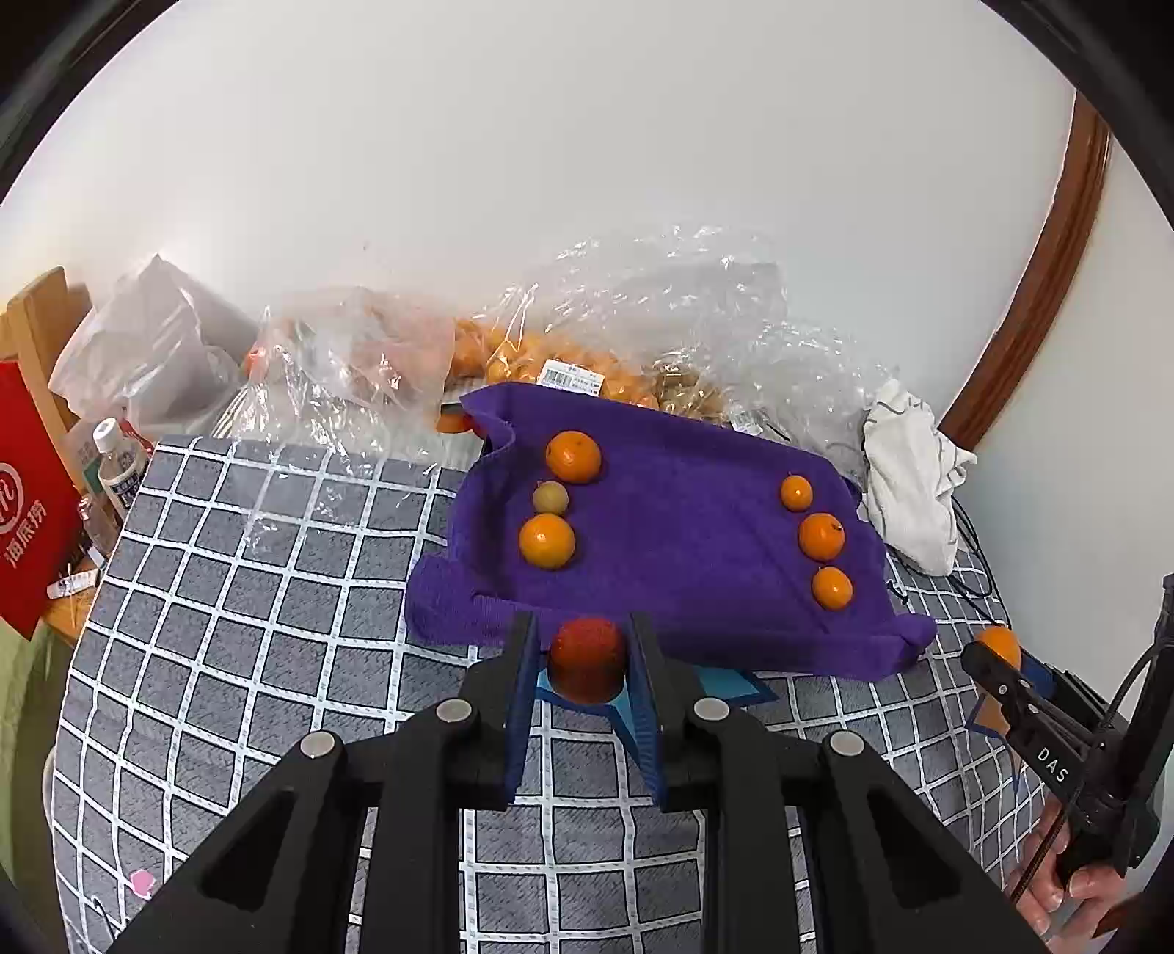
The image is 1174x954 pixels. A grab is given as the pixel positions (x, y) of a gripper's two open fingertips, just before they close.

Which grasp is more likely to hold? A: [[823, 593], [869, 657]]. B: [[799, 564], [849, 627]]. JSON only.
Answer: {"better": "B", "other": "finger_hits_object"}

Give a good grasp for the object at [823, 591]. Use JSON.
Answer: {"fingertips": [[801, 574], [848, 616]]}

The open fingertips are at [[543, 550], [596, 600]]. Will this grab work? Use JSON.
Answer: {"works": false, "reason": "finger_hits_object"}

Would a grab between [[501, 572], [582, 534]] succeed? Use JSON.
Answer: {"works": true}

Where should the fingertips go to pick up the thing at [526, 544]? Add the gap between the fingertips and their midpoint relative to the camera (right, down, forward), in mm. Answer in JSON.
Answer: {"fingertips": [[500, 540], [586, 565]], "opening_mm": 57, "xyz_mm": [-23, 28, 288]}

